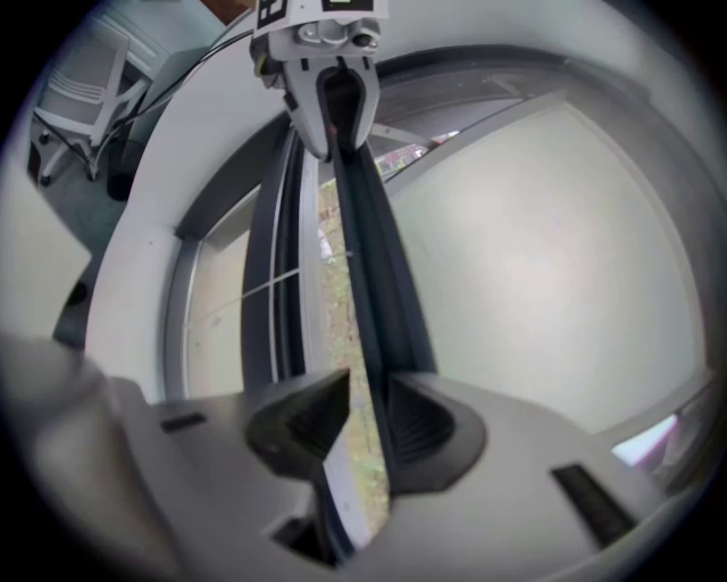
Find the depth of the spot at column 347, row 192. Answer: 5.9 inches
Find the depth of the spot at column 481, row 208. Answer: 13.6 inches
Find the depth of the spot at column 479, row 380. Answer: 11.5 inches
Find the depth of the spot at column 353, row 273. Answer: 5.1 inches
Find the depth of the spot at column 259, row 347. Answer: 5.8 inches
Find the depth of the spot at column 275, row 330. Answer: 5.6 inches
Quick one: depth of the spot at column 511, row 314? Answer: 11.0 inches
